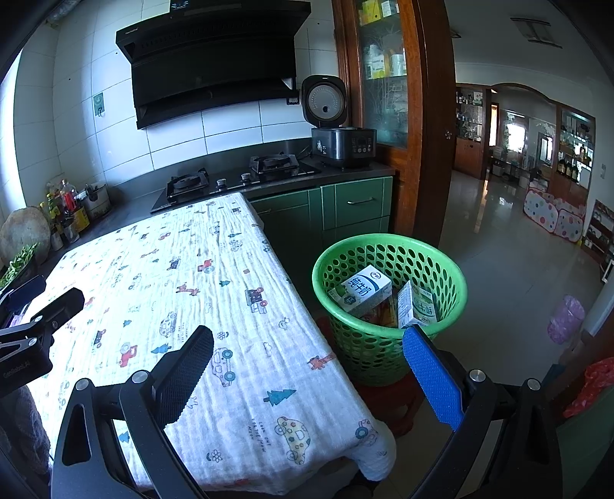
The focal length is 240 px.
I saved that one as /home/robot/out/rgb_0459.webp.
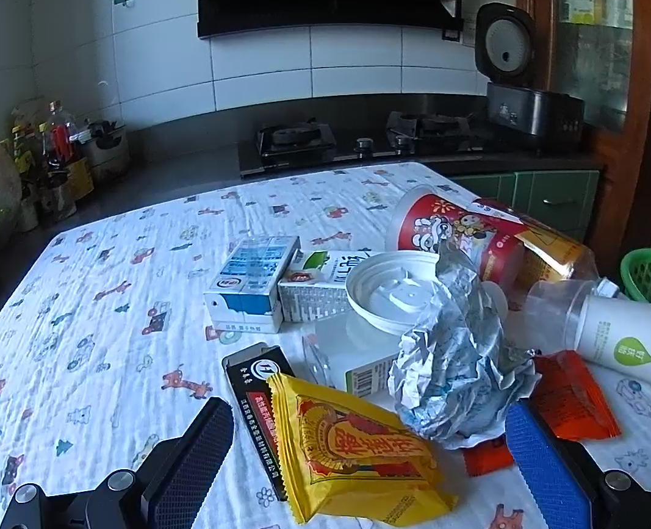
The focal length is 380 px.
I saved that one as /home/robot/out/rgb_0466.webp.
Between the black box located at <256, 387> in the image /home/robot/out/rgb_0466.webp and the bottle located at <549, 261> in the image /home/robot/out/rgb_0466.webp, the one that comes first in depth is the black box.
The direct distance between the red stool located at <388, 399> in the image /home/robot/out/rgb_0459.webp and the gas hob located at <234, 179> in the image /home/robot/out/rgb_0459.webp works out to 104.3 centimeters.
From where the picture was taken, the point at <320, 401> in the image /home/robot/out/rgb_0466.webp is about 18.6 centimeters away.
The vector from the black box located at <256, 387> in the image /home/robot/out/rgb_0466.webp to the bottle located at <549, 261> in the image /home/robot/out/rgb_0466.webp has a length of 27.3 centimeters.
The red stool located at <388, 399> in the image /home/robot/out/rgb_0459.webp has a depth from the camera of 44.4 centimeters.
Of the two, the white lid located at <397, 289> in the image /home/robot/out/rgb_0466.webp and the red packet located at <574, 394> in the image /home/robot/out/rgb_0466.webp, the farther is the white lid.
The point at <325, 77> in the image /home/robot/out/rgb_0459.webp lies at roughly 96.4 centimeters from the camera.
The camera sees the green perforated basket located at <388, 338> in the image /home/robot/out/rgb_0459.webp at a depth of 28.1 centimeters.
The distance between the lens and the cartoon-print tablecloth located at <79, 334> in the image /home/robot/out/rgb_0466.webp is 34.7 centimeters.
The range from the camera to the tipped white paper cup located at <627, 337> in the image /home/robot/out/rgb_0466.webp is 20.7 centimeters.
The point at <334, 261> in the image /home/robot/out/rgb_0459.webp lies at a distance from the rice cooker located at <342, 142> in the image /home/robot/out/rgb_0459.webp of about 71.4 centimeters.
